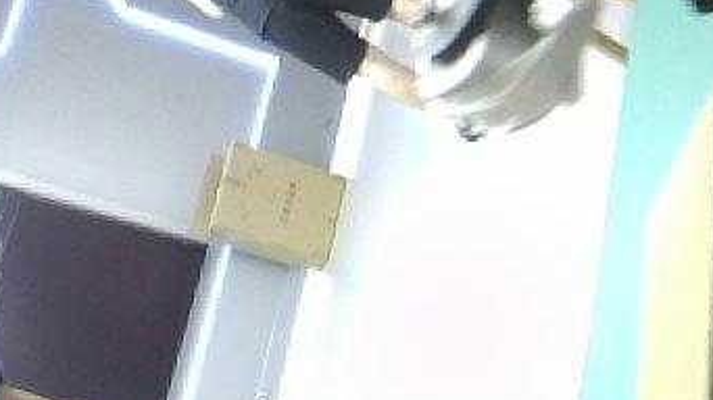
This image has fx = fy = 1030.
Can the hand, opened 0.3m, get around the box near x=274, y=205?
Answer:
nope
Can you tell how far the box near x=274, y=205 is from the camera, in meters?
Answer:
5.33
